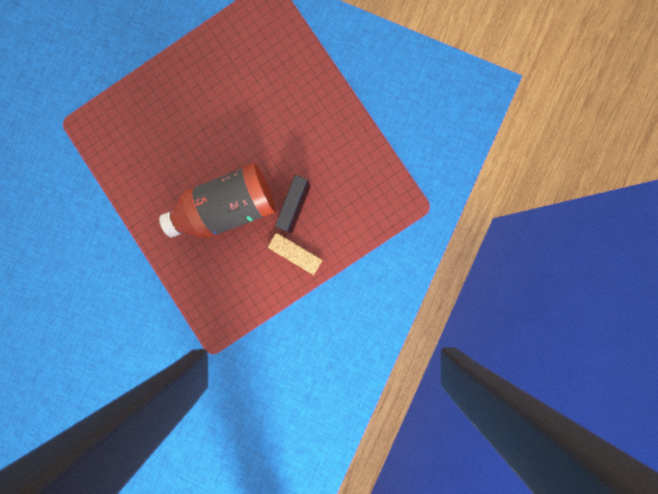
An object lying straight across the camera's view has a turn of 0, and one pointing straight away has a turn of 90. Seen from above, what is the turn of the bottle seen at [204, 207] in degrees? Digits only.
21
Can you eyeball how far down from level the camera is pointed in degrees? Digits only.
88
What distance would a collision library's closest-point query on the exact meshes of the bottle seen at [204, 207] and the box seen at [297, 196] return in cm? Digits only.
0.9
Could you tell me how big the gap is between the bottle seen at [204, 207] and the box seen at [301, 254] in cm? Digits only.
2.6
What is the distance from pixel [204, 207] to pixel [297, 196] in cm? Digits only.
10.9
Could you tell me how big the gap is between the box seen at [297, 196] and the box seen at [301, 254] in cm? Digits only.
0.6
